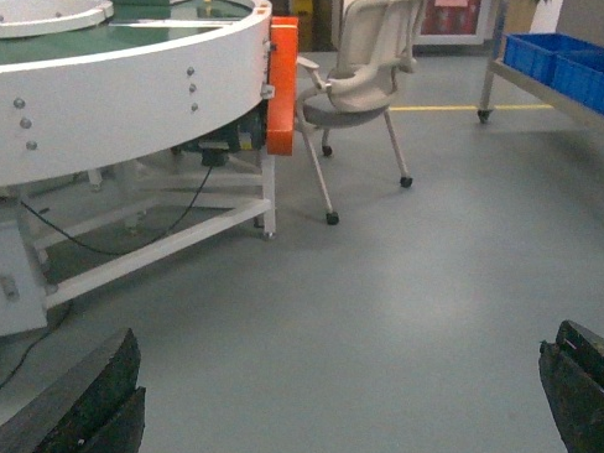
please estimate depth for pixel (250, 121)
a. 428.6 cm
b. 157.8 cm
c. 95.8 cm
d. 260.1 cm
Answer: b
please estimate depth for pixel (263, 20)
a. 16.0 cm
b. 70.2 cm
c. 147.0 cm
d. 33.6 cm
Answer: c
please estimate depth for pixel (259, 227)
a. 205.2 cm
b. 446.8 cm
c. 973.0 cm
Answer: a
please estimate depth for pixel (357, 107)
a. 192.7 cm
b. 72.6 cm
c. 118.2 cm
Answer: a
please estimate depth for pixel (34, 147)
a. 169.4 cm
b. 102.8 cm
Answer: b
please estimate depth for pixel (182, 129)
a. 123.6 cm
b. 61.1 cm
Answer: a
